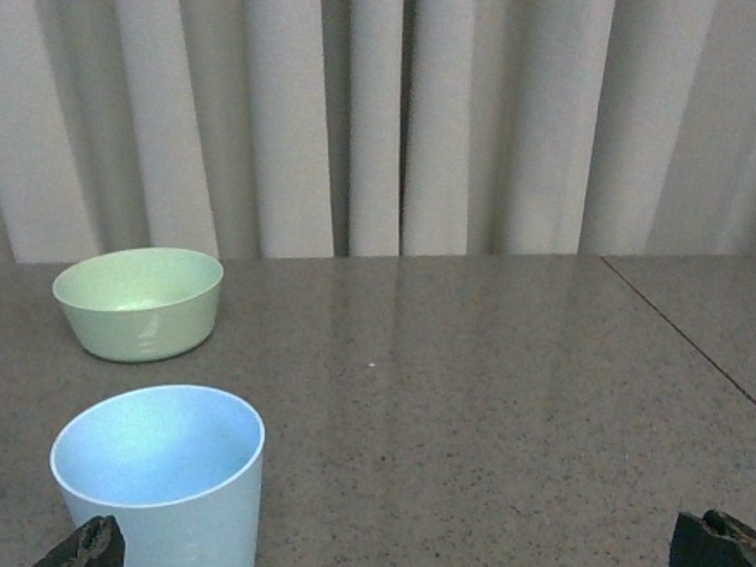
Input: Which side would I find the blue cup near [164, 457] on relative to my fingers, left or right?
[A] right
[B] left
Output: [B] left
Input: Sideways, where's the green bowl near [169, 308] compared to the fingertips?
[A] 11 centimetres left
[B] 11 centimetres right
Output: [A] 11 centimetres left
Input: how far forward must the claw go to be level with the green bowl near [169, 308]
[A] 33 centimetres
[B] 17 centimetres
Output: [A] 33 centimetres
Input: Compute the distance along the gripper's forward axis from the finger tips to the blue cup near [164, 457].
[A] 30 centimetres
[B] 8 centimetres
[C] 4 centimetres
[D] 16 centimetres
Output: [D] 16 centimetres
